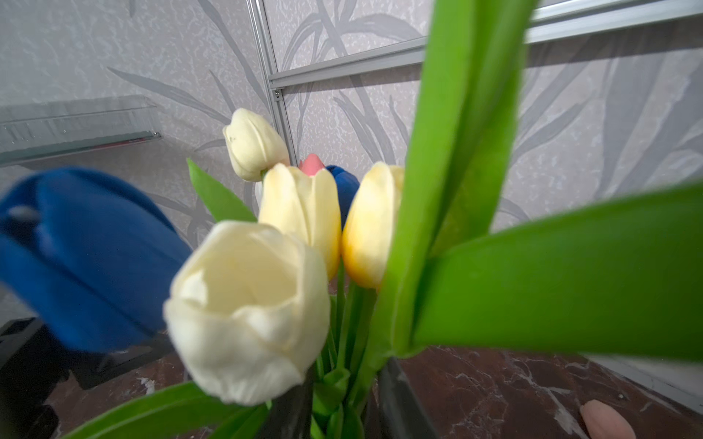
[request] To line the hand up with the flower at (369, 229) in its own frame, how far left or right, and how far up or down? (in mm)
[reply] Shift 10 millimeters to the right and 48 millimeters up.
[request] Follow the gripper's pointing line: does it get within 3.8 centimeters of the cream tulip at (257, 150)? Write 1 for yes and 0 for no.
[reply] 0
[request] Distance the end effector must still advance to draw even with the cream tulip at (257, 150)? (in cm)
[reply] 8.8 centimeters along the approach axis.
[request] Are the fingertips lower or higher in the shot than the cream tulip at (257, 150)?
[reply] The fingertips are lower in the shot.
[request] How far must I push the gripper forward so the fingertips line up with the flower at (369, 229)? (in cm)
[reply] 1.0 centimeters more.
